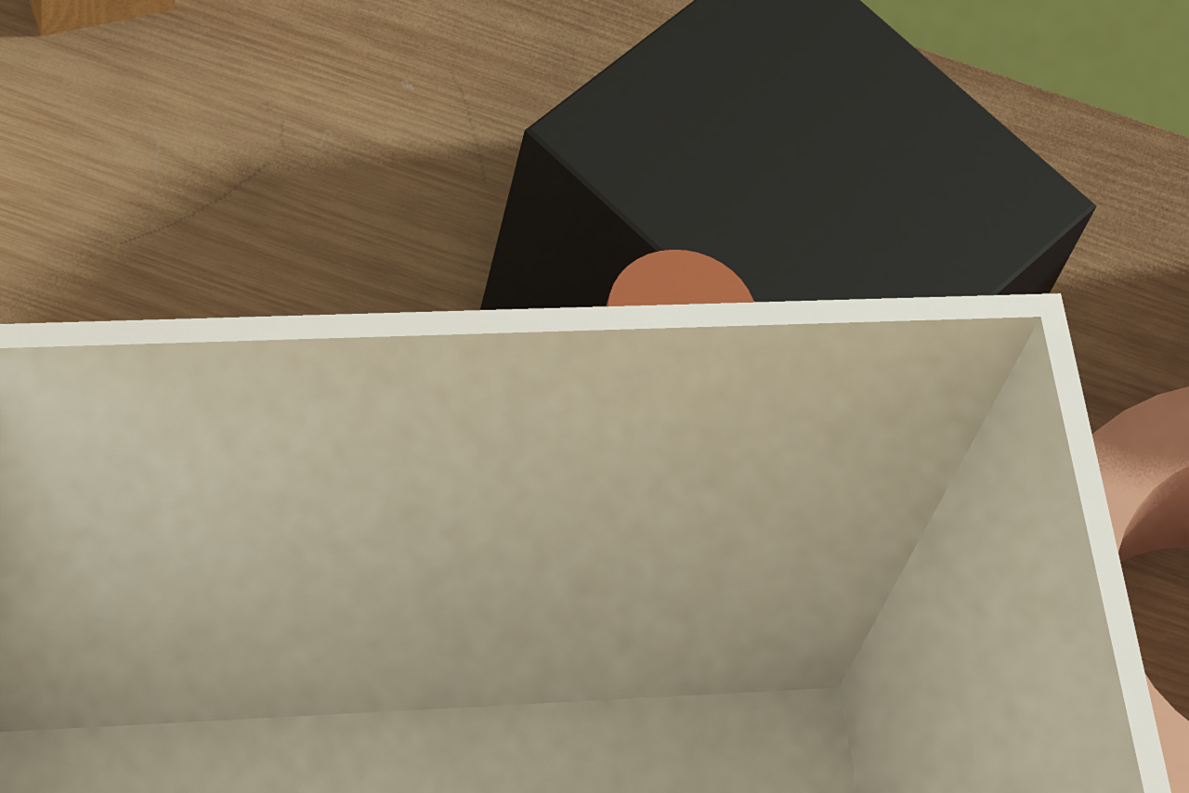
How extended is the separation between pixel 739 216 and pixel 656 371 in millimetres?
112

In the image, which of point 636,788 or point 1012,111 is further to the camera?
point 1012,111

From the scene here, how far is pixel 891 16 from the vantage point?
123.5 cm

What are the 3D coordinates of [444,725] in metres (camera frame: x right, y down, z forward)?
(-0.033, 0.073, 0.717)

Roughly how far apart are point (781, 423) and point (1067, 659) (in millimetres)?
73

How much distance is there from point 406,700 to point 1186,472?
0.182 meters

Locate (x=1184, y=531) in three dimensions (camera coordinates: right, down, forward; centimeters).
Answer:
(13.9, 3.2, 76.4)

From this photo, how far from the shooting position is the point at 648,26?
822 mm

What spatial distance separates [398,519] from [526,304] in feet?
0.412

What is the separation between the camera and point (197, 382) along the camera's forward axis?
57.5cm

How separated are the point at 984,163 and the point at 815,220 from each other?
0.043 metres

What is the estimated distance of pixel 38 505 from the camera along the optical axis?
0.609 meters

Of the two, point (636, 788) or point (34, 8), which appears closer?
point (636, 788)

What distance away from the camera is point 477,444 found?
1.999 feet

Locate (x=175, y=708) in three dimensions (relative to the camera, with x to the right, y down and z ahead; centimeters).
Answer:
(-9.0, 6.7, 70.0)

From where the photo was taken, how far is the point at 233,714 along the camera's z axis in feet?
2.320

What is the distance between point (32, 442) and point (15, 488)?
0.018 m

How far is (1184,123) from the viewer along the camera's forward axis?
123.9 centimetres

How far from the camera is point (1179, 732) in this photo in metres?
0.694

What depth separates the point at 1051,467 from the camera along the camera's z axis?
59.0cm
